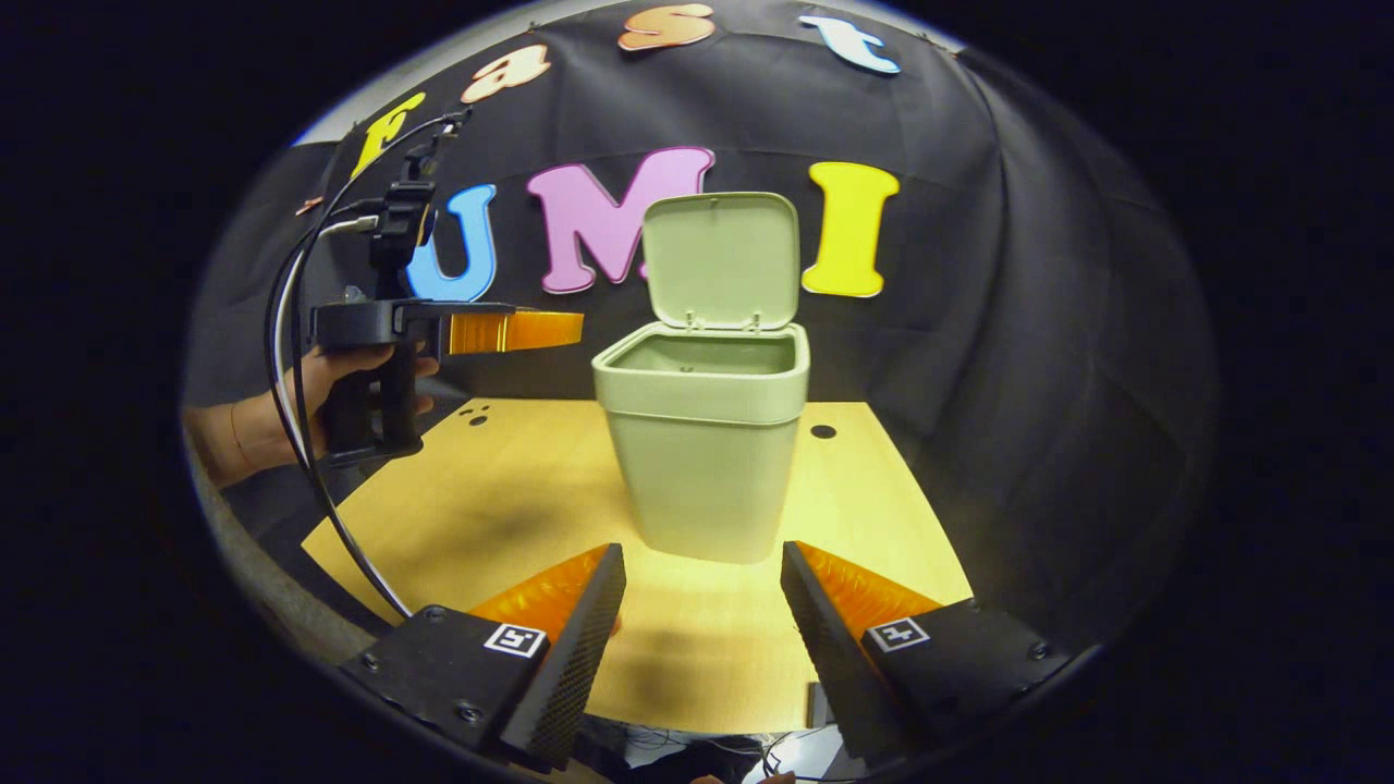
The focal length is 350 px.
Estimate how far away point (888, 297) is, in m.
0.568
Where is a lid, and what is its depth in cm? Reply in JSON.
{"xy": [719, 235], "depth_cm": 37.6}
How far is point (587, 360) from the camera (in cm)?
75.3
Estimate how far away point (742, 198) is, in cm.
33.8
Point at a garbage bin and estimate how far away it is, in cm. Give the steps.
Pixel: (704, 437)
Endpoints: (595, 378), (807, 378)
Size in pixels = 807 - 595 = 212 px
Physical size ≈ 17.7 cm
Distance = focal length · physical size / size in pixels = 350 · 17.7 / 212 = 29.2 cm
